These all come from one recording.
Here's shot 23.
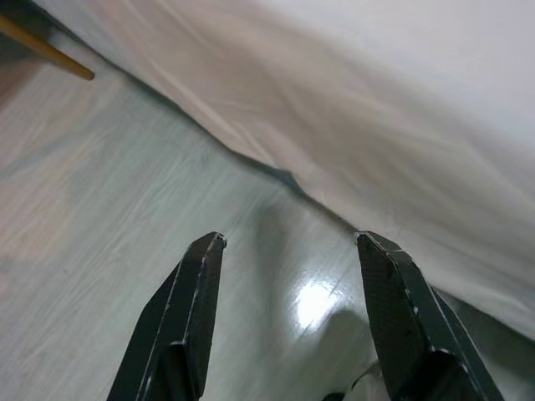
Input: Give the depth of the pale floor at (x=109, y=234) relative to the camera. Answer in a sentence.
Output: The distance from the camera to the pale floor at (x=109, y=234) is 68.1 centimetres.
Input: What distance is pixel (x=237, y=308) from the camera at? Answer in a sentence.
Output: Pixel (x=237, y=308) has a depth from the camera of 61.9 centimetres.
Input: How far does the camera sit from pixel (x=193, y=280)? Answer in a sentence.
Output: The distance from the camera to pixel (x=193, y=280) is 8.0 centimetres.
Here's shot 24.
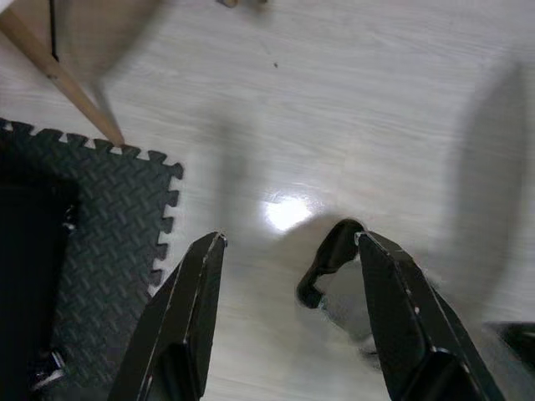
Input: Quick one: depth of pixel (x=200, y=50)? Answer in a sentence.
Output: Pixel (x=200, y=50) appears at a camera distance of 68.9 centimetres.
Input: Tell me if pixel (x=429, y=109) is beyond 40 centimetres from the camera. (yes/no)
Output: yes
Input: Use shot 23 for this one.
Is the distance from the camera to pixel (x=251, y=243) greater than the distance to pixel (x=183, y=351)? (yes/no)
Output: yes
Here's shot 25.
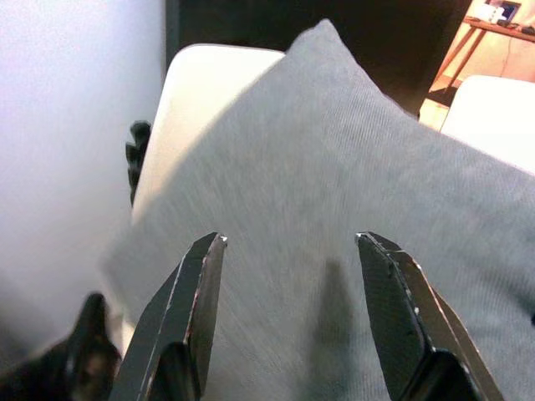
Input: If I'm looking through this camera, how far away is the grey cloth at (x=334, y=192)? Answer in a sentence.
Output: The grey cloth at (x=334, y=192) appears at a camera distance of 16.5 centimetres.
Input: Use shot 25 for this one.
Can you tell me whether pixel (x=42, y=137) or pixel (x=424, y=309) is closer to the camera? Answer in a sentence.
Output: Depth-wise, of pixel (x=42, y=137) and pixel (x=424, y=309), the nearer is pixel (x=424, y=309).
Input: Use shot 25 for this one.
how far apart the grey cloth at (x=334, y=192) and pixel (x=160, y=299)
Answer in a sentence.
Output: Pixel (x=160, y=299) lies at a distance from the grey cloth at (x=334, y=192) of about 10.7 centimetres.
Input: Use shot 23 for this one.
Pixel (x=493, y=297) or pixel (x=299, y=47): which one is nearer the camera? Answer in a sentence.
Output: Between pixel (x=493, y=297) and pixel (x=299, y=47), the one closer to the camera is pixel (x=299, y=47).
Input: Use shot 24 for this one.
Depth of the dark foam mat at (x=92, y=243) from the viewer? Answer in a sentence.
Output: Looking through the camera, the dark foam mat at (x=92, y=243) is about 67.2 centimetres away.
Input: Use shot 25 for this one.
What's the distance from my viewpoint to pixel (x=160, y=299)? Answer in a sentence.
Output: The scene depth at pixel (x=160, y=299) is 7.8 centimetres.
